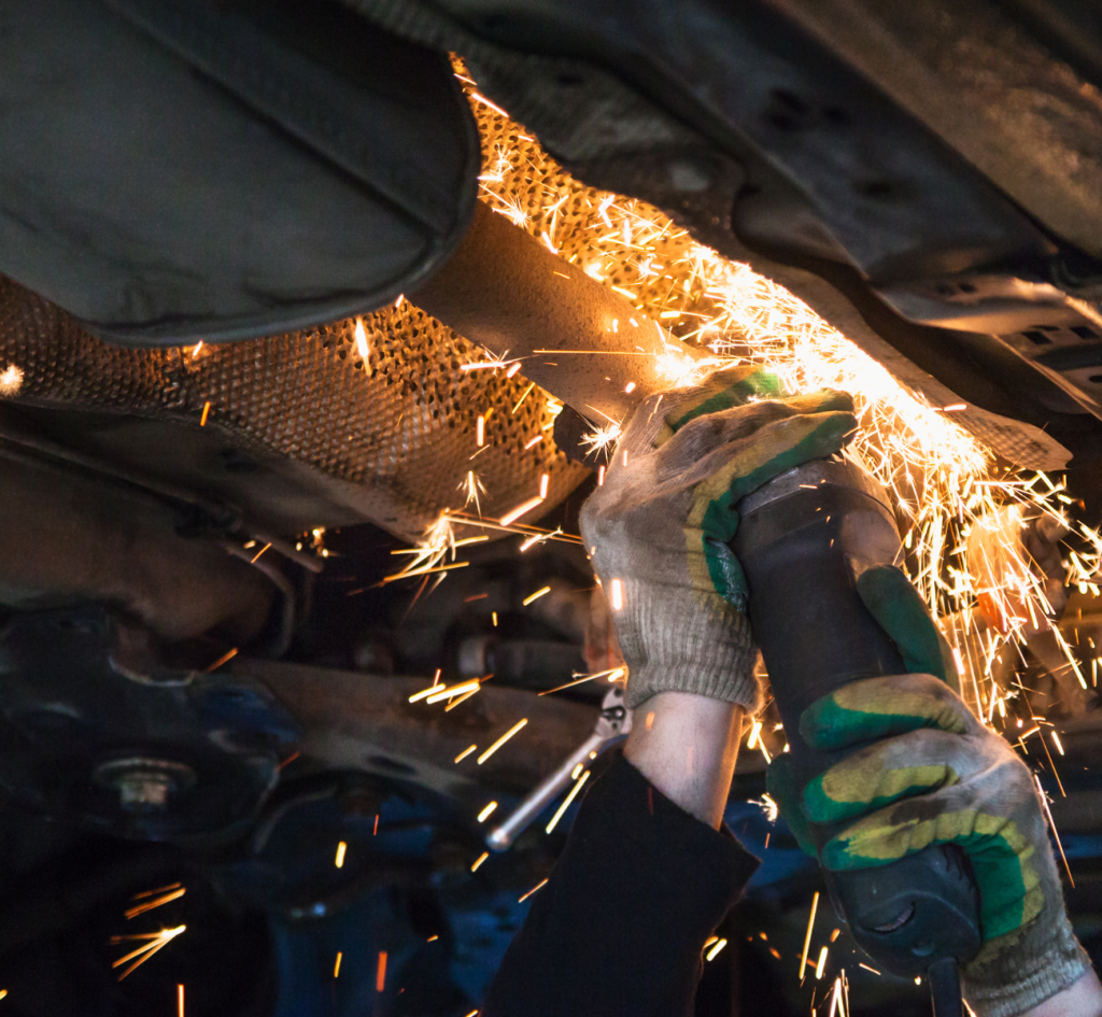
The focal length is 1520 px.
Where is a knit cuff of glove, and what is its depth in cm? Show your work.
Position in the image: (687, 650)
Edges: (616, 627), (752, 673)
Size in pixels = √((752 − 616)² + (673 − 627)²) = 144 px
True size ≈ 7.3 cm
Distance = focal length × true size ÷ size in pixels = 1520 × 7.3 ÷ 144 = 77.1 cm
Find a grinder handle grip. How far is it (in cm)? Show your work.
Position in the image: (820, 665)
Edges: (785, 476), (938, 997)
Size in pixels = √((938 − 785)² + (997 − 476)²) = 543 px
True size ≈ 25.3 cm
Distance = focal length × true size ÷ size in pixels = 1520 × 25.3 ÷ 543 = 70.8 cm
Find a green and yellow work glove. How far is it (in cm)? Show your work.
Position in the image: (696, 522)
Edges: (637, 704), (746, 367)
Size in pixels = √((746 − 637)² + (704 − 367)²) = 354 px
True size ≈ 18.2 cm
Distance = focal length × true size ÷ size in pixels = 1520 × 18.2 ÷ 354 = 78.1 cm
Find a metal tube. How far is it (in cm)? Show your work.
Position in the image: (544, 794)
Edges: (491, 848), (617, 736)
Size in pixels = √((617 − 491)² + (848 − 736)²) = 169 px
True size ≈ 11.0 cm
Distance = focal length × true size ÷ size in pixels = 1520 × 11.0 ÷ 169 = 98.9 cm
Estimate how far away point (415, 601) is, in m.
1.101
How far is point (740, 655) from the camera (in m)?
0.777
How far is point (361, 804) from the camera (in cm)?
109.7
